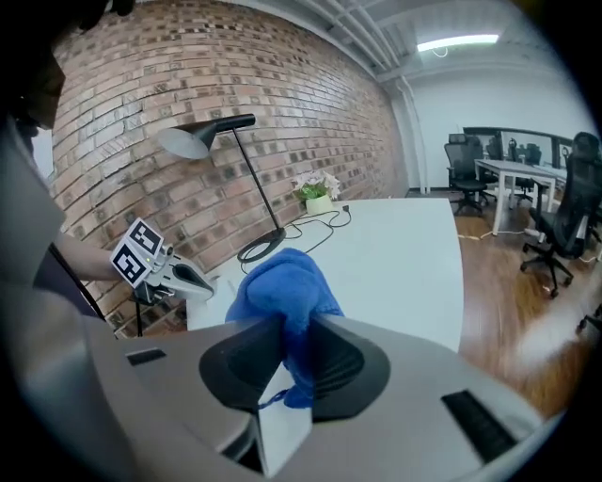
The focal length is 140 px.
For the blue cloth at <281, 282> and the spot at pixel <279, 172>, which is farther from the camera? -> The spot at pixel <279, 172> lies farther out.
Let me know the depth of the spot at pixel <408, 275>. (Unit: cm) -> I'd say 20 centimetres.
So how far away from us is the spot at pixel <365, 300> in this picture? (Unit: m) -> The spot at pixel <365, 300> sits about 0.19 metres away.
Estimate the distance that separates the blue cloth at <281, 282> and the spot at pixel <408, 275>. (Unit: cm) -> Roughly 22 centimetres in a straight line.
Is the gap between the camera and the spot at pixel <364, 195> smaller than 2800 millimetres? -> yes
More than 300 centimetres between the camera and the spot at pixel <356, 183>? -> no
